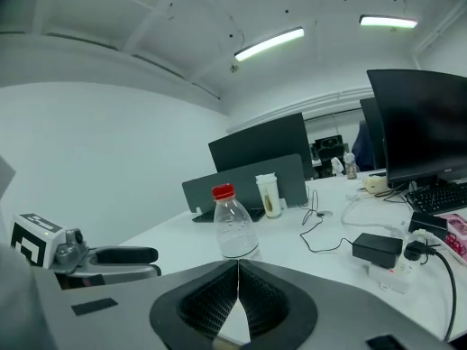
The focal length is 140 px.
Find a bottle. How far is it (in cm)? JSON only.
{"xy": [233, 223], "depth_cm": 18.2}
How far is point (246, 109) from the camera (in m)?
2.89
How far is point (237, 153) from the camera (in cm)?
81.5
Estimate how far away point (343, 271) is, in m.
0.22
